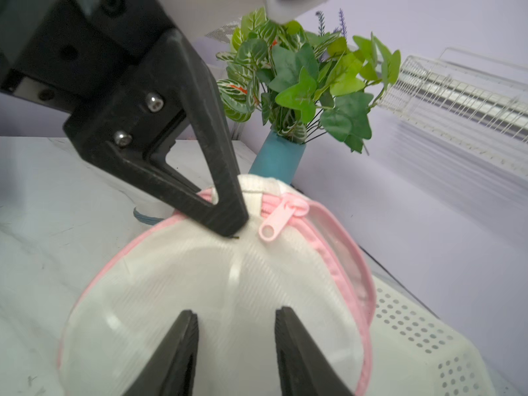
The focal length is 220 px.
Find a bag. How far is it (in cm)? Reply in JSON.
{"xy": [290, 261], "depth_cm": 9.9}
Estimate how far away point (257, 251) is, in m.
0.099
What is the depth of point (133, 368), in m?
0.095
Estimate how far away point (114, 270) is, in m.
0.099
